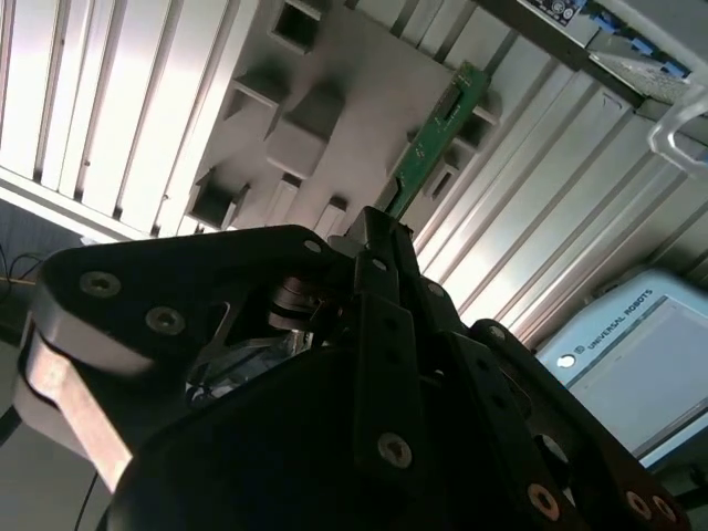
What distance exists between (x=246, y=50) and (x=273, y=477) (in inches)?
13.95

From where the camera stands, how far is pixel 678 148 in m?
0.238

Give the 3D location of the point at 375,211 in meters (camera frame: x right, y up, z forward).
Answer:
(0.009, 0.019, 0.165)

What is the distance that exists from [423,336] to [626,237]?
385 millimetres

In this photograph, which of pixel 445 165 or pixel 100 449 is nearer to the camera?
pixel 100 449

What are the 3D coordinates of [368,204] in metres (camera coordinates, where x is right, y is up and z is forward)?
(0.015, 0.054, 0.406)

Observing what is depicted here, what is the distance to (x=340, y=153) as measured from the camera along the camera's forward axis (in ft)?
1.255

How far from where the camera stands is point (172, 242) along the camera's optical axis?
93mm

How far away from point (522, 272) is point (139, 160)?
38.5cm

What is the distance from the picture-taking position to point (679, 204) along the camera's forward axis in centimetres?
39.0

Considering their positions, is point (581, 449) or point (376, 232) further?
point (376, 232)

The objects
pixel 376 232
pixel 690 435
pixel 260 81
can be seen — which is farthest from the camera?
pixel 690 435

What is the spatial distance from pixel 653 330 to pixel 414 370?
0.449m

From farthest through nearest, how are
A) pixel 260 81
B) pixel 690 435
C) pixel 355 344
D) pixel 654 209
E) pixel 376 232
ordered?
pixel 690 435 > pixel 654 209 > pixel 260 81 > pixel 376 232 > pixel 355 344

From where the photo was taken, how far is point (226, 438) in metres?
0.063

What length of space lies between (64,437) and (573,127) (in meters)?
0.397

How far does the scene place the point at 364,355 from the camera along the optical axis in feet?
0.272

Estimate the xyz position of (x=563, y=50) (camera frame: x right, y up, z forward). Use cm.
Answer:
(15.6, 15.7, 32.1)

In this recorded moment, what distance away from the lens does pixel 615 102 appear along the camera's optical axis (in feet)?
1.151

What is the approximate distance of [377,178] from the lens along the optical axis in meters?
0.393

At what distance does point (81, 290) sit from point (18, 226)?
1.724 m

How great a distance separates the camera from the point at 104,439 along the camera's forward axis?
0.220 ft

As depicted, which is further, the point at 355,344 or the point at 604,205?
the point at 604,205
